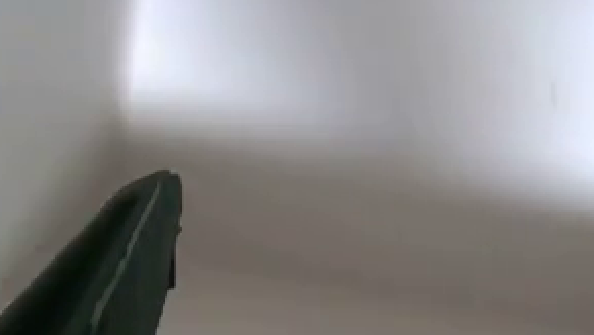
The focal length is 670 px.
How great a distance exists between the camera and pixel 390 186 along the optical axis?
34.6 cm

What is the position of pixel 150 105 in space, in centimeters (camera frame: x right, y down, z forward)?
(-7.2, -3.0, 35.4)

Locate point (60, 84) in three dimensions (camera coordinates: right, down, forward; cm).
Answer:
(-9.4, -3.2, 28.7)

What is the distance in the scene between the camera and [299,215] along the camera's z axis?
0.35 metres

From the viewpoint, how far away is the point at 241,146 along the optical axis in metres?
0.35

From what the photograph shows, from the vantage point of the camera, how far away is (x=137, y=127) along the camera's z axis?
0.36 meters

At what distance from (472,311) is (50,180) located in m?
0.21

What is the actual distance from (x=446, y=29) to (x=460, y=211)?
9.4 cm

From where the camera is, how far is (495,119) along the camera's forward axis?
33.8cm

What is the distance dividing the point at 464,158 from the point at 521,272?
6.8 cm

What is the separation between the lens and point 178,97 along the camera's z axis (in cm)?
35.1

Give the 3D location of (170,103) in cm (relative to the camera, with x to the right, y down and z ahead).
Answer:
(-6.2, -3.2, 35.2)

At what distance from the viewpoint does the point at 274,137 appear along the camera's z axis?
34.9 cm

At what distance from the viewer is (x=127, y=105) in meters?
0.35

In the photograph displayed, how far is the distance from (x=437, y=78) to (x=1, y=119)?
0.654ft

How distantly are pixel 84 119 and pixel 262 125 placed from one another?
84 mm

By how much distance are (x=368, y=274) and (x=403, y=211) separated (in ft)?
0.13

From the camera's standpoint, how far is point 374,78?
34.4cm
